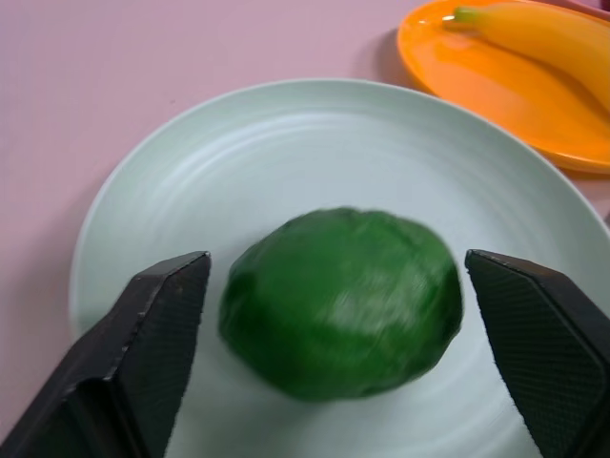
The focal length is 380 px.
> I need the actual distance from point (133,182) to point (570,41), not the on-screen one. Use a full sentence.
Point (570,41) lies at a distance from point (133,182) of about 27.8 cm.
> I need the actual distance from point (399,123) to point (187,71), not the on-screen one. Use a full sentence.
Point (187,71) lies at a distance from point (399,123) of about 13.9 cm.
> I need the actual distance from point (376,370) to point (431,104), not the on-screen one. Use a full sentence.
Point (431,104) lies at a distance from point (376,370) of about 14.6 cm.
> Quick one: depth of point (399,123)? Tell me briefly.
The camera's distance to point (399,123) comes out to 19.4 cm.
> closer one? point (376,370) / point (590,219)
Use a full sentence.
In the depth comparison of point (376,370) and point (590,219), the closer one is point (376,370).
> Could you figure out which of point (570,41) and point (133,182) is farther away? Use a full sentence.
Of point (570,41) and point (133,182), the one sitting further away is point (570,41).
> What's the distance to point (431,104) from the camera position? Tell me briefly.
The camera's distance to point (431,104) comes out to 18.5 cm.
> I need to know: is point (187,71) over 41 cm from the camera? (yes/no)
No.
